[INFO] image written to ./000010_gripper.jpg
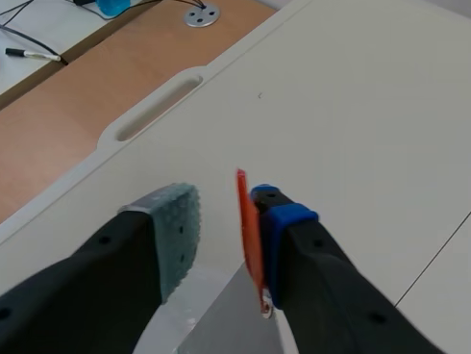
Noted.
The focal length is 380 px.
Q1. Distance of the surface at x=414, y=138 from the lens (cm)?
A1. 30.0

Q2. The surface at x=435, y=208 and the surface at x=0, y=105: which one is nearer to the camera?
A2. surface at x=435, y=208

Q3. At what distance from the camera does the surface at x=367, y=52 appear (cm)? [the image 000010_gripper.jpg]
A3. 36.1

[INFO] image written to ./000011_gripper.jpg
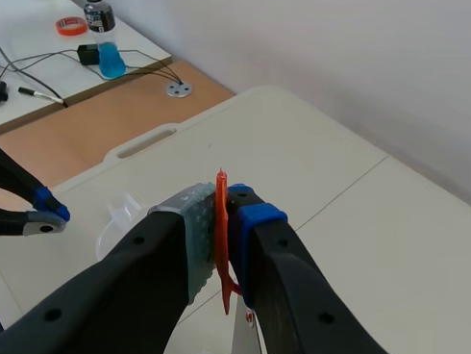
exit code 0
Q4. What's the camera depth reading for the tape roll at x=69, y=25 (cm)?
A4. 127.5

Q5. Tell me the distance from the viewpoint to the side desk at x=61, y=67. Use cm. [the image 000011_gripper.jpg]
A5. 111.5

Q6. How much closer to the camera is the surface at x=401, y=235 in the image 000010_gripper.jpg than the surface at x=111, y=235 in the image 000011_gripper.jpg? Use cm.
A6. 13.3

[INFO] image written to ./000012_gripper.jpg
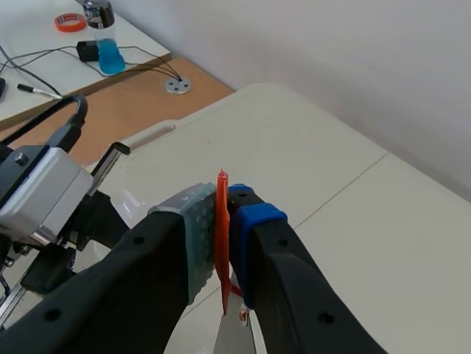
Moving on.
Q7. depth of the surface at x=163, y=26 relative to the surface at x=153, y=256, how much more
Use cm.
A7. 108.1

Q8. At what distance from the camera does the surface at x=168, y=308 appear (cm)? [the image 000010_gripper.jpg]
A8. 26.3

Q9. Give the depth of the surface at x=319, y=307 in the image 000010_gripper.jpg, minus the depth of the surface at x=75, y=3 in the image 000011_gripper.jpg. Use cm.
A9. -141.2

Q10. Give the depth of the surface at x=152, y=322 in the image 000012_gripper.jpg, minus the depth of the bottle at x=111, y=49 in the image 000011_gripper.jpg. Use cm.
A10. -97.4

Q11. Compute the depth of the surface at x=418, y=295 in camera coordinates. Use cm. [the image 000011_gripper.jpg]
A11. 42.6

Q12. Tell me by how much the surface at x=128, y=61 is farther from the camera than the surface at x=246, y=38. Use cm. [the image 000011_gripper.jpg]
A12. 23.0

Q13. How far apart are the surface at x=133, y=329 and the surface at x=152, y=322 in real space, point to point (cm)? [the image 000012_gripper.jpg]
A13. 0.8

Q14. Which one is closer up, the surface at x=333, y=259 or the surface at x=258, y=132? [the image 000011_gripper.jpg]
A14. surface at x=333, y=259

